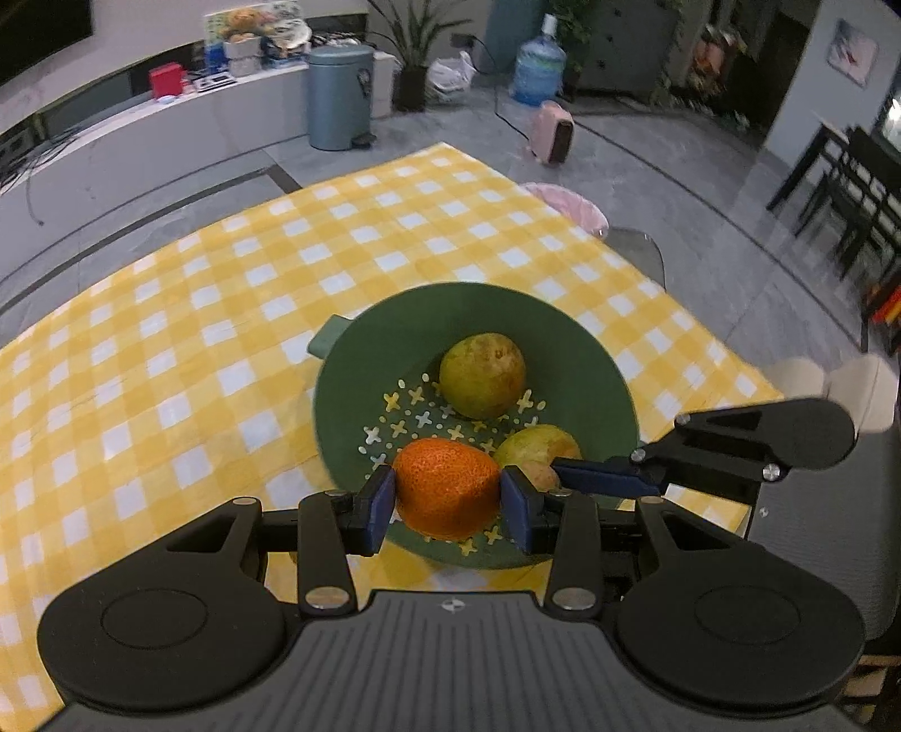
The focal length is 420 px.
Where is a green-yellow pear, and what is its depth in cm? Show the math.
Pixel: (482, 375)
Endpoints: (450, 405), (516, 345)
Size in the image = √((516 − 450)² + (405 − 345)²) = 89 px
True size ≈ 6.2 cm
Distance = focal length × true size / size in the image = 420 × 6.2 / 89 = 29.3 cm
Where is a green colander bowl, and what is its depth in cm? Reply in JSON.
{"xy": [563, 333], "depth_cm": 29.4}
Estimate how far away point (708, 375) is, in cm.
38.8
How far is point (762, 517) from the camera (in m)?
0.109
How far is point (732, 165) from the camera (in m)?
2.224
